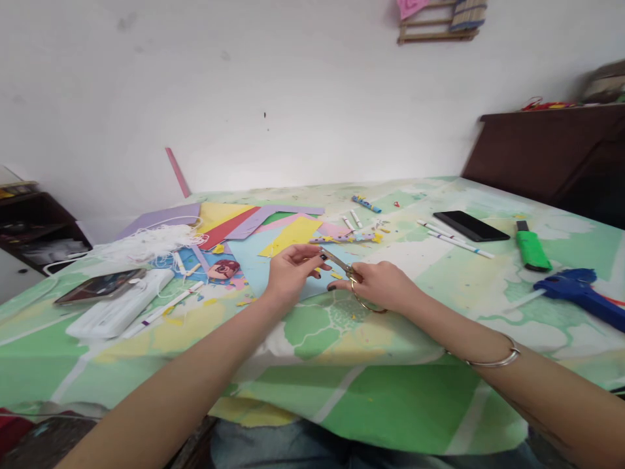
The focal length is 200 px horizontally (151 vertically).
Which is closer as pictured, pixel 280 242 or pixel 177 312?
pixel 177 312

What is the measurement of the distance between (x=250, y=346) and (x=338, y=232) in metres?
0.355

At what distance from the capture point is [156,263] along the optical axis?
43.4 cm

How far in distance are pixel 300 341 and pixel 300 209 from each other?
490 millimetres

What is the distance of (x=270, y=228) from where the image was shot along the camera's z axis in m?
0.547

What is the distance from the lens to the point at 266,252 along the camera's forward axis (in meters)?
0.441

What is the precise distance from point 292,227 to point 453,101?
0.867 m

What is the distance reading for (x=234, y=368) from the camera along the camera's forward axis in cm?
22.5

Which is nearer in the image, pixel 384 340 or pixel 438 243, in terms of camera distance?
pixel 384 340

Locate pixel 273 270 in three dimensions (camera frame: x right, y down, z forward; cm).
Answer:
(-5.6, 6.8, 28.8)

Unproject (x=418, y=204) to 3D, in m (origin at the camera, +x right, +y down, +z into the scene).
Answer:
(0.327, -0.125, 0.653)

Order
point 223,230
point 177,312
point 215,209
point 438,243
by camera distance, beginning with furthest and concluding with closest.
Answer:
point 215,209
point 223,230
point 438,243
point 177,312

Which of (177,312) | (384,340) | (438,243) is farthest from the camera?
(438,243)

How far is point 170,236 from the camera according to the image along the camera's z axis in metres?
0.500

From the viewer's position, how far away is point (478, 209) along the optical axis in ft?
1.947

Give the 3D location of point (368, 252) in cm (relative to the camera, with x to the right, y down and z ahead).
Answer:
(11.7, 4.9, 43.4)

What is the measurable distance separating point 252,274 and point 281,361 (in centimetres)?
18.5

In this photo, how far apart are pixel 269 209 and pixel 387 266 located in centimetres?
48.9

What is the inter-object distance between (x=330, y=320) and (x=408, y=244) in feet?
0.906

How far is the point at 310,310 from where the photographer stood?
0.305m

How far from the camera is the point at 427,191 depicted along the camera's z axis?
75.2cm

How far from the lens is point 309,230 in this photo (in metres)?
0.523
